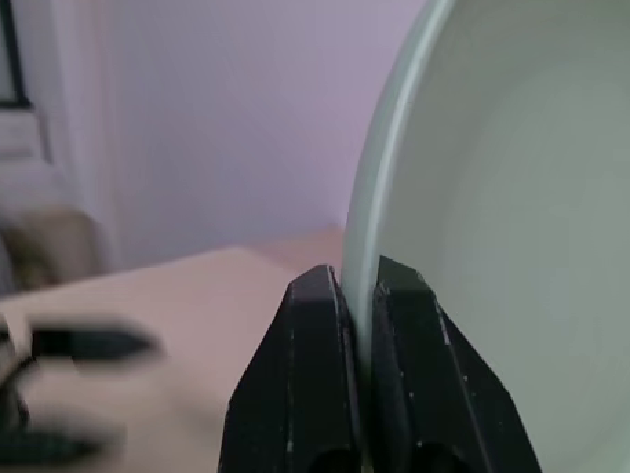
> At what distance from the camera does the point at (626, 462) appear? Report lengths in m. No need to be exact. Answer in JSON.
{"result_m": 0.16}
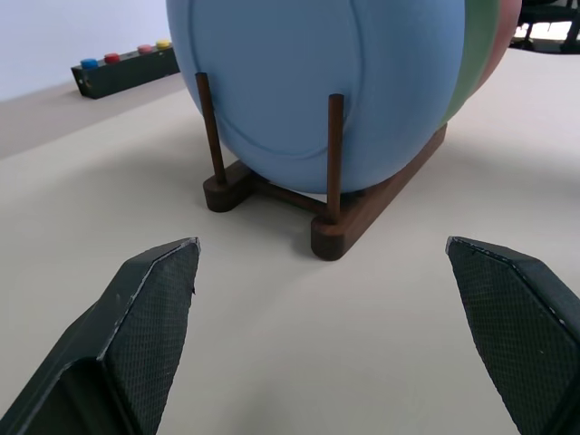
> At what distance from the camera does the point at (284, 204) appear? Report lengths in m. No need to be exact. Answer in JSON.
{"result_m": 0.27}
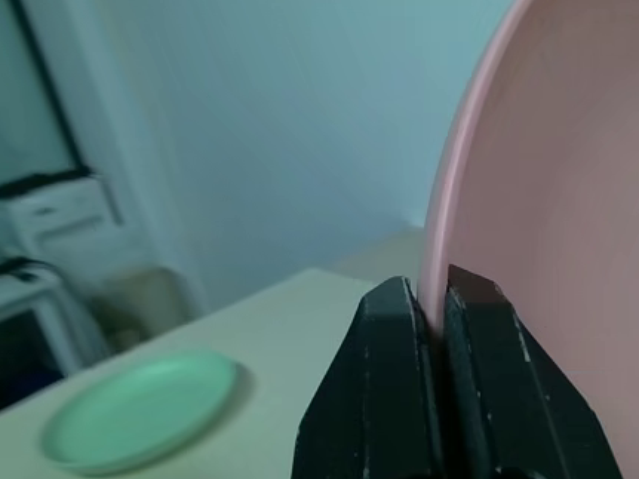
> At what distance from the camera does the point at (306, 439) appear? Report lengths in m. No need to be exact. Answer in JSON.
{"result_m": 0.06}
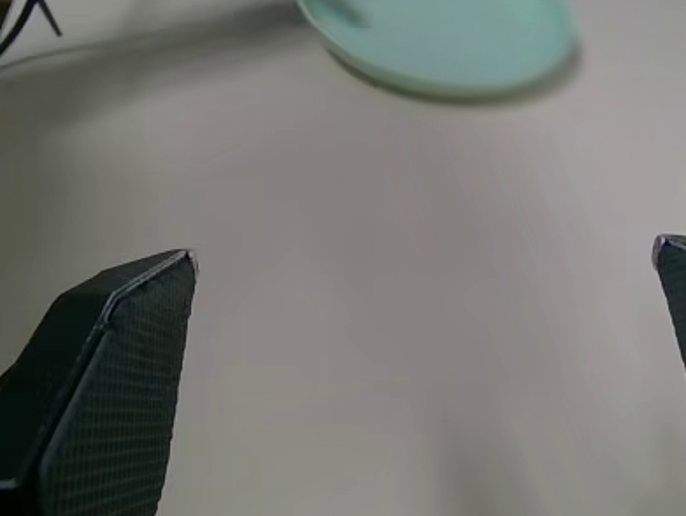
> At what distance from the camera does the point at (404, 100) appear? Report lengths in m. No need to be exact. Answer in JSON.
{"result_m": 0.41}
